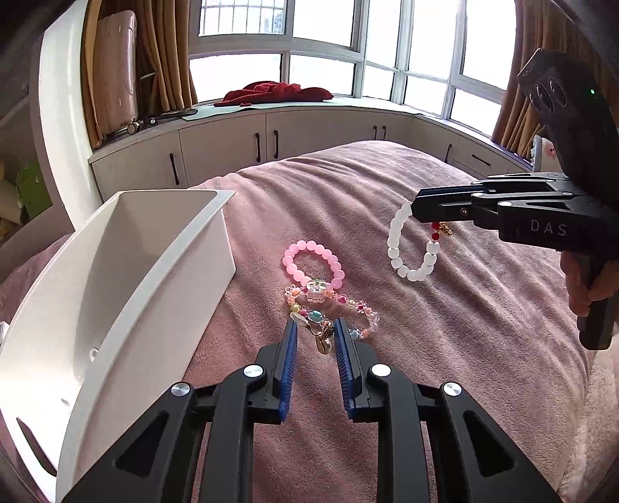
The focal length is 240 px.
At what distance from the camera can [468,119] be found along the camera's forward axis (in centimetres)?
138.3

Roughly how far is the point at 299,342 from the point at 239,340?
0.178 feet

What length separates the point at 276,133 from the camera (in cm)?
87.6

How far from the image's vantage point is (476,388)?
15.8 centimetres

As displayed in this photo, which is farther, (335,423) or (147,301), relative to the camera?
(335,423)

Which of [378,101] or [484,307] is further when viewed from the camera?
[378,101]

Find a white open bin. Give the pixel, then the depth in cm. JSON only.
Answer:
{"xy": [128, 283], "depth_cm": 23.8}

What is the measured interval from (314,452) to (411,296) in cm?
17.5

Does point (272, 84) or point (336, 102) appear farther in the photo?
point (336, 102)

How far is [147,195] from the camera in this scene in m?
0.208

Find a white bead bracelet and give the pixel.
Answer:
(399, 248)

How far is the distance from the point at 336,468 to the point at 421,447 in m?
0.122

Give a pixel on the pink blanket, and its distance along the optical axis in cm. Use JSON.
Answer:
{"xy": [464, 348], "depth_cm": 19.2}

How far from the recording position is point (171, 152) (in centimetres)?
67.8

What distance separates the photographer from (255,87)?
1009mm

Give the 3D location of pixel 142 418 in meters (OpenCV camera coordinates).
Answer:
(-0.053, 0.047, 0.049)

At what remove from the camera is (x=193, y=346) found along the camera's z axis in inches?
7.17

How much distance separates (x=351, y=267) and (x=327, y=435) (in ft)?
0.581

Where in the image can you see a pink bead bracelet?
(313,263)

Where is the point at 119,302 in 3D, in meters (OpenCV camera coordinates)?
(-0.233, 0.042, 0.216)

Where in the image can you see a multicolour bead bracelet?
(333, 306)

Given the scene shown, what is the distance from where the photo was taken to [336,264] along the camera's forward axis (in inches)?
10.56
